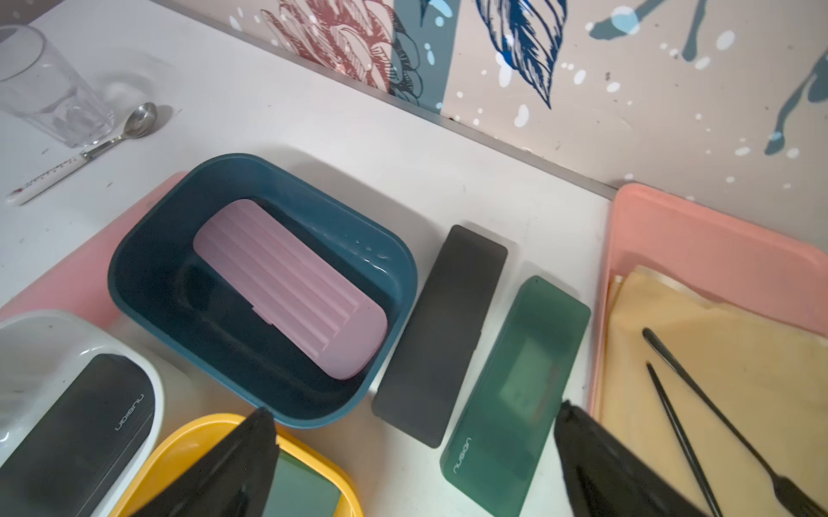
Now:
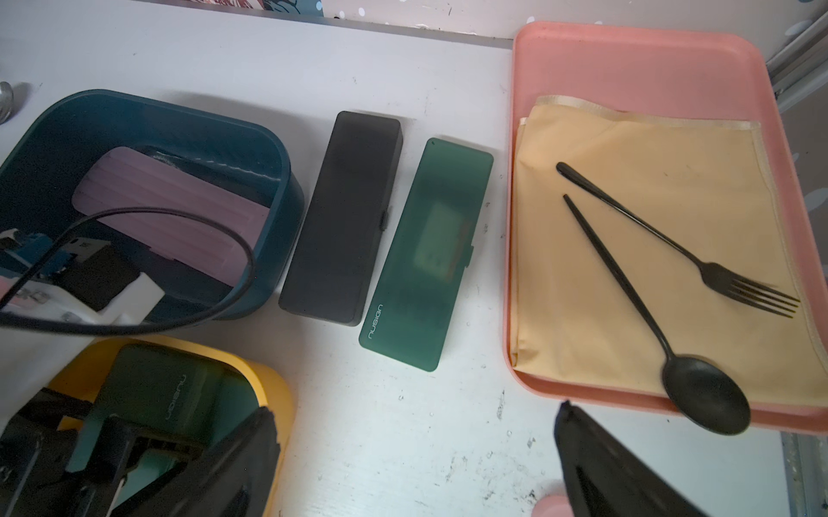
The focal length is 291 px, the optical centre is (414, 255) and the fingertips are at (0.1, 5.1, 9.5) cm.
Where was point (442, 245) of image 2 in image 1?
[530, 385]
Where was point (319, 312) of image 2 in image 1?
[408, 427]
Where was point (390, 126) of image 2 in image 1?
[499, 253]
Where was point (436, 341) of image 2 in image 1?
[518, 493]
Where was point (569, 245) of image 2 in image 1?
[649, 417]
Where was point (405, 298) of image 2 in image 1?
[490, 434]
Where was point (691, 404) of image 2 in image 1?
out of view
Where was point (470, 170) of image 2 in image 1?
[567, 318]
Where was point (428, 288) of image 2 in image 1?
[513, 428]
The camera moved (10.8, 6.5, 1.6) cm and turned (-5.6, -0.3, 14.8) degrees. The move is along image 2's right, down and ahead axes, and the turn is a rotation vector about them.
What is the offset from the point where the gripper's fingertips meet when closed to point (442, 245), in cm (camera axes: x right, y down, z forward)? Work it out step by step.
In image 1: (530, 385)
Lens distortion: small
Without the rotation = (530, 385) rotated by (5.6, 0.3, -14.8) degrees = (553, 320)
Shift in x = 553 - 442 = 111 px
Pixels from centre = 553 - 414 = 139 px
Depth = (focal length · move right - pixels from centre · move ahead) / shift = (291 · 10.8 - 139 · 1.6) / 111 = (3142.8 - 222.4) / 111 = 2920.4 / 111 = 26.3 cm
Right of the camera = (x - centre x) · depth / focal length = (442 - 414) · 26.3 / 291 = 2.5 cm
Down from the camera = (y - centre y) · depth / focal length = (245 - 255) · 26.3 / 291 = -0.9 cm
From the fingertips = (right, down, depth) - fingertips = (2.5, -0.9, 26.3) - (0.1, 5.1, 9.5) = (2.4, -6.0, 16.8) cm
Would the fingertips close on that exact spot? no
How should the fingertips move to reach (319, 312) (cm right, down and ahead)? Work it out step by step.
In image 1: (408, 427)
Lens distortion: small
Without the rotation = (408, 427) rotated by (5.6, 0.3, -14.8) degrees = (448, 387)
Shift in x = 448 - 319 = 129 px
Pixels from centre = 448 - 414 = 34 px
Depth = (focal length · move right - pixels from centre · move ahead) / shift = (291 · 10.8 - 34 · 1.6) / 129 = (3142.8 - 54.4) / 129 = 3088.4 / 129 = 23.9 cm
Right of the camera ≈ -7.9 cm
Down from the camera ≈ 4.4 cm
From the fingertips = (right, down, depth) - fingertips = (-7.9, 4.4, 23.9) - (0.1, 5.1, 9.5) = (-8.0, -0.7, 14.4) cm
Would the fingertips close on that exact spot? no
